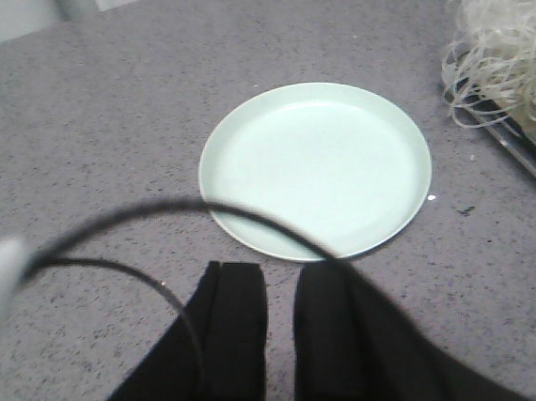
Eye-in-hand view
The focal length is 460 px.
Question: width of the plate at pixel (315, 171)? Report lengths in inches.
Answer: 7.4 in.

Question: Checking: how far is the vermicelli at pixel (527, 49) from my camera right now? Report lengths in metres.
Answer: 0.335 m.

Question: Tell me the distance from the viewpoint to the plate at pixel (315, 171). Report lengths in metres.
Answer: 0.390 m.

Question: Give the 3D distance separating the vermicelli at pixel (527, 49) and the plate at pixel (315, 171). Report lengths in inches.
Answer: 7.1 in.

